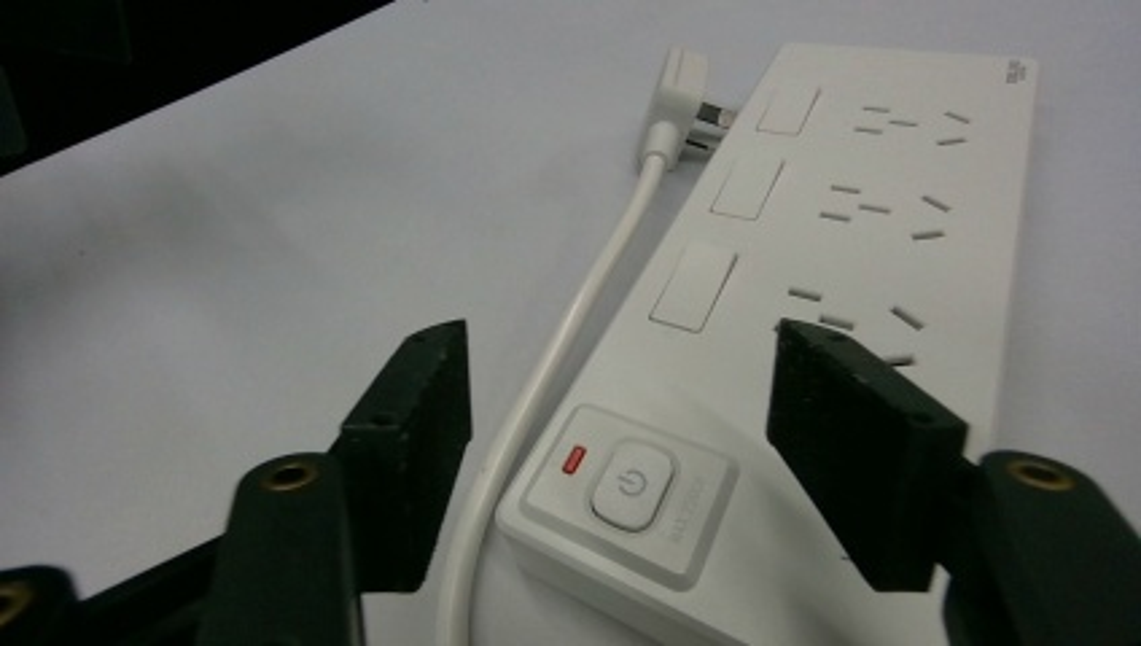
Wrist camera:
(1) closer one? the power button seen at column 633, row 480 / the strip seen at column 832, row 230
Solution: power button
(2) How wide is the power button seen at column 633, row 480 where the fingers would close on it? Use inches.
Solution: 0.5
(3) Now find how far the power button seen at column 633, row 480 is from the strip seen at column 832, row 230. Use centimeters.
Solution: 9.1
